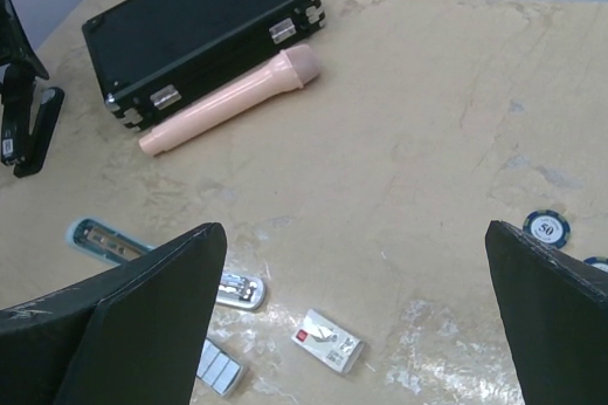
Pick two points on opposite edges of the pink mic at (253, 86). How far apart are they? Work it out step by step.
Actual size ≈ 23.3 cm
Endpoints: (139, 141), (316, 57)
Size in the image = √((316 − 139)² + (141 − 57)²) = 196 px
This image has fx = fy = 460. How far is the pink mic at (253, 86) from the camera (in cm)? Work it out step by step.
Depth = focal length × actual size / size in the image = 460 × 23.3 / 196 = 54.7 cm
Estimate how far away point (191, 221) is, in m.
0.499
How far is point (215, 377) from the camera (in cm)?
39.2
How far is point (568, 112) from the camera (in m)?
0.472
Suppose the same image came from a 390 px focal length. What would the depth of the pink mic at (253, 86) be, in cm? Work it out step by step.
Depth = focal length × actual size / size in the image = 390 × 23.3 / 196 = 46.4 cm
